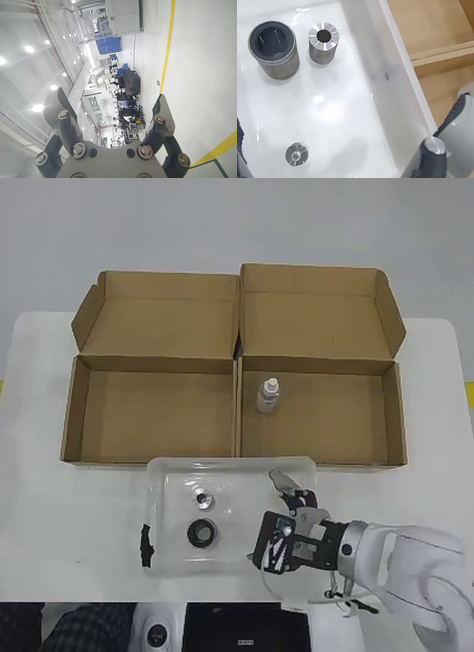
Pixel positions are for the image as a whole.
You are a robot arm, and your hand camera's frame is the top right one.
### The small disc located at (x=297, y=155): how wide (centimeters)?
2.4

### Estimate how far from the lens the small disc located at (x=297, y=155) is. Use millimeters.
204

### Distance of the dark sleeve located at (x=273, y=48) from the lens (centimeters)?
24.6

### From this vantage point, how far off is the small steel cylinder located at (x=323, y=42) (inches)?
9.9

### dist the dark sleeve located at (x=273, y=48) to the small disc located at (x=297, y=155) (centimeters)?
13.5

